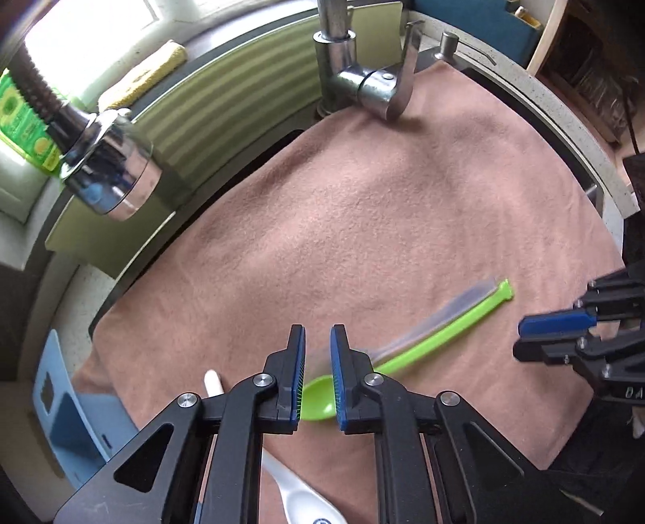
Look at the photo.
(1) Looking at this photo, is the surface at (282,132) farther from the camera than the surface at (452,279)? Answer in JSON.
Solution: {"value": true}
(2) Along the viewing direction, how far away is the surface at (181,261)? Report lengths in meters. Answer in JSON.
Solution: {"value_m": 0.177}
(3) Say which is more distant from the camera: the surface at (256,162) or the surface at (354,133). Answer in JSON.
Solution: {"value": "surface at (256,162)"}
